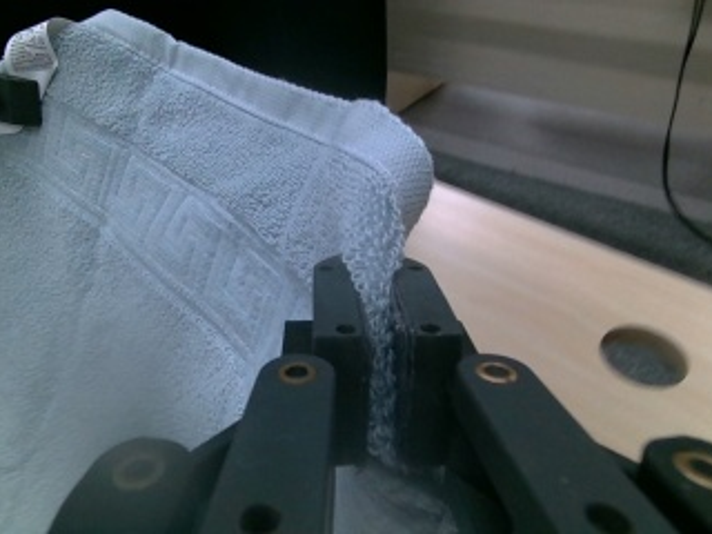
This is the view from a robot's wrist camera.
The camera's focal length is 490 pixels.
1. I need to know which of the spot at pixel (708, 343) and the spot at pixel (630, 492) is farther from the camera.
The spot at pixel (708, 343)
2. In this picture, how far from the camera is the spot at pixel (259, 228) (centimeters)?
~16.8 cm
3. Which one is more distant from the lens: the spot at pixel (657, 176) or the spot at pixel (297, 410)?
The spot at pixel (657, 176)
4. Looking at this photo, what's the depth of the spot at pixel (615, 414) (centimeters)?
~29.9 cm
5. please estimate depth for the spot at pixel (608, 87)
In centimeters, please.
~133.5 cm
